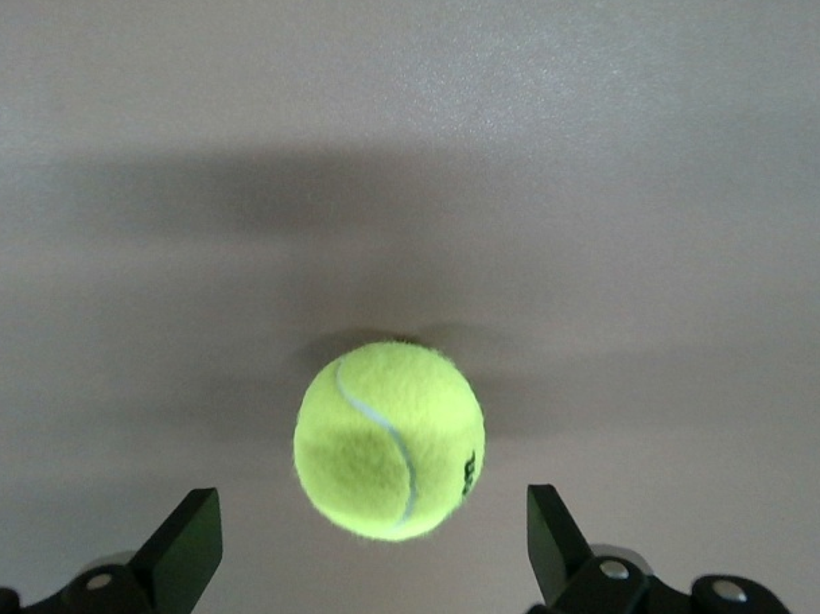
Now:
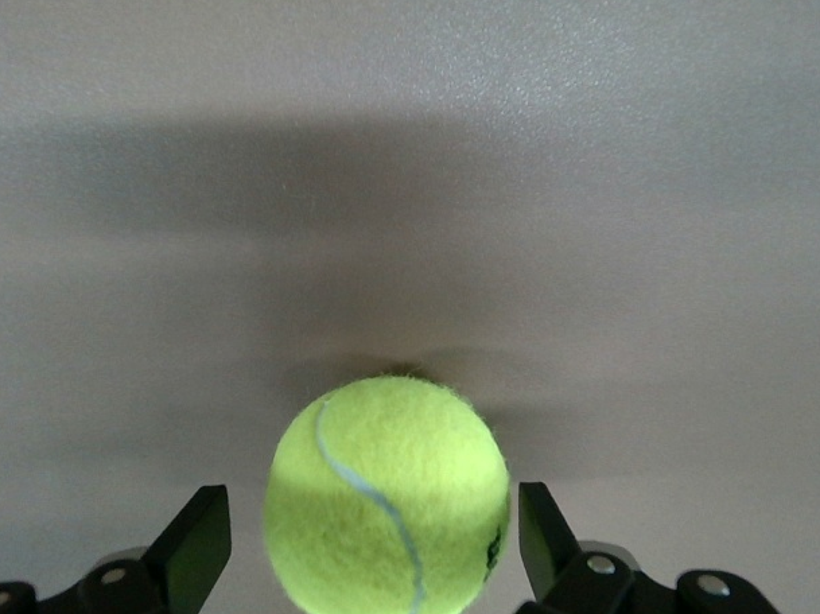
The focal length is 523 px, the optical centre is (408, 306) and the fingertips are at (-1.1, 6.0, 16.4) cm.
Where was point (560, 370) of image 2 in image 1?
[545, 343]
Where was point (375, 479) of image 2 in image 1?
[381, 408]
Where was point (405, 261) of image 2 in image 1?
[403, 254]
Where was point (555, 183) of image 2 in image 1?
[520, 193]
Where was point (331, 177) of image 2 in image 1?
[345, 188]
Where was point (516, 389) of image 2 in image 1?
[502, 357]
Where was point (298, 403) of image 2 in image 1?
[318, 365]
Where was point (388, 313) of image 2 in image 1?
[389, 294]
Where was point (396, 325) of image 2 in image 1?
[396, 304]
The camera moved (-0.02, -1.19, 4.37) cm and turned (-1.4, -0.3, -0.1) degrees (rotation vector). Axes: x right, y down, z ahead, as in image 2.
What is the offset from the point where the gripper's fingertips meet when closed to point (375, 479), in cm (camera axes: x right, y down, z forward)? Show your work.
Same point in image 1: (381, 408)
Lens distortion: small
Without the rotation = (381, 408) rotated by (1.4, 0.3, 0.1) degrees = (384, 395)
Disparity in y = 395 - 479 = -84 px
Pixels from centre = 395 - 306 = 89 px
Depth = (focal length * move down - pixels from centre * move ahead) / disparity = (523 * (-1.19) - 89 * 4.37) / (-84) = (-622.37 - 388.93) / (-84) = -1011.3 / (-84) = 12.0 cm
Right of the camera = (x - centre x) * depth / focal length = (375 - 408) * 12.0 / 523 = -0.8 cm
Down from the camera = (y - centre y) * depth / focal length = (479 - 306) * 12.0 / 523 = 4.0 cm
Offset = (right, down, depth) - fingertips = (-0.8, 4.0, 12.0) - (-1.1, 6.0, 16.4) = (0.3, -2.0, -4.4) cm
Between the fingers? no
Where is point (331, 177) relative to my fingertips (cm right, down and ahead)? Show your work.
Same point in image 1: (345, 188)
Lens distortion: small
Without the rotation = (345, 188) rotated by (1.4, 0.3, 0.1) degrees = (348, 174)
Disparity in x = 348 - 331 = 17 px
Pixels from centre = 348 - 408 = -60 px
Depth = (focal length * move right - pixels from centre * move ahead) / disparity = (523 * (-0.02) - (-60) * 4.37) / 17 = (-10.46 - (-262.2)) / 17 = 251.74 / 17 = 14.8 cm
Right of the camera = (x - centre x) * depth / focal length = (331 - 408) * 14.8 / 523 = -2.2 cm
Down from the camera = (y - centre y) * depth / focal length = (177 - 306) * 14.8 / 523 = -3.7 cm
Offset = (right, down, depth) - fingertips = (-2.2, -3.7, 14.8) - (-1.1, 6.0, 16.4) = (-1.1, -9.7, -1.6) cm
Between the fingers? no
